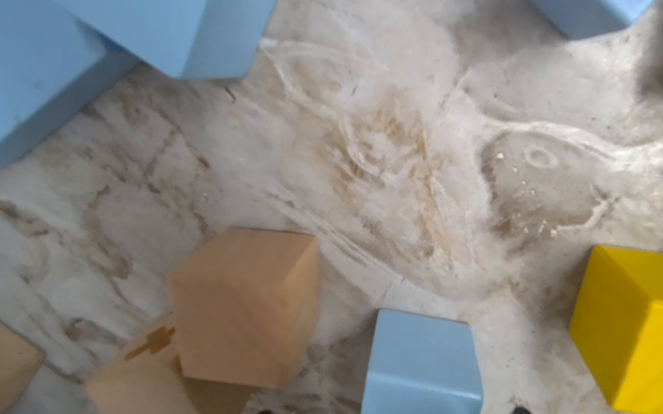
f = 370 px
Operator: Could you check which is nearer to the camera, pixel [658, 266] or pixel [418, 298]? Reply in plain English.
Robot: Of pixel [658, 266] and pixel [418, 298], the one in front from the camera's view is pixel [658, 266].
